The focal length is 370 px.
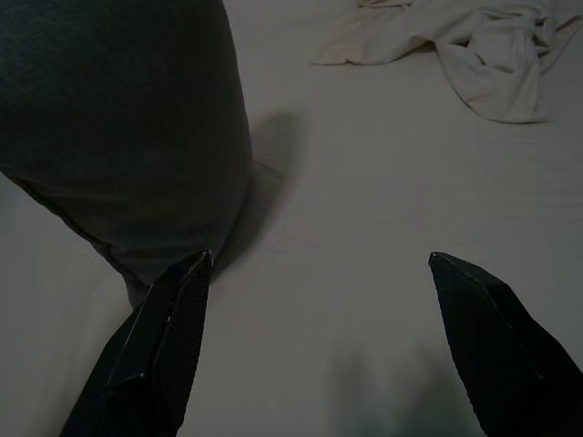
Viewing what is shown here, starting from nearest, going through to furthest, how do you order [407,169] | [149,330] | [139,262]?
[149,330] < [139,262] < [407,169]

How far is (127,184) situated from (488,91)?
492 mm

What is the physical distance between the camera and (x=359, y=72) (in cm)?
66.3

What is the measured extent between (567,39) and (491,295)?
66.3 cm

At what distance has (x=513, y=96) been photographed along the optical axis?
498 mm

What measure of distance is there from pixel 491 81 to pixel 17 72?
1.811 feet

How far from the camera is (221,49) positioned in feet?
0.999

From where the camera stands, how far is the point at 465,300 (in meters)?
0.092

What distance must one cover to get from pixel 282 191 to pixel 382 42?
1.260 feet

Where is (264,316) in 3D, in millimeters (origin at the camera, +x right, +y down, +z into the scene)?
(-28, 109, 395)

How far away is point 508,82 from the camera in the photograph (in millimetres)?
509

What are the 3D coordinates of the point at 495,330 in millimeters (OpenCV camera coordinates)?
(43, 25, 78)

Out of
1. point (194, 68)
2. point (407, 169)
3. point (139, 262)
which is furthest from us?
point (407, 169)

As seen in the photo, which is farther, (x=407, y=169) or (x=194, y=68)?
(x=407, y=169)

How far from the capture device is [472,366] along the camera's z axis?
0.087 metres

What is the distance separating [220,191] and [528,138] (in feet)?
1.256

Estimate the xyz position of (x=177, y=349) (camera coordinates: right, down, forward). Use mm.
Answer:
(-24, 29, 78)

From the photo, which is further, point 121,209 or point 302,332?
point 302,332

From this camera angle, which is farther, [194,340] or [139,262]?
[139,262]

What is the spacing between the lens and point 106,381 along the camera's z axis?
63 mm

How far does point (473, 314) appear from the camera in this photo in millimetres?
87

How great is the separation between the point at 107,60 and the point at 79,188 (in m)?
0.093

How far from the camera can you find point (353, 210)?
0.455m
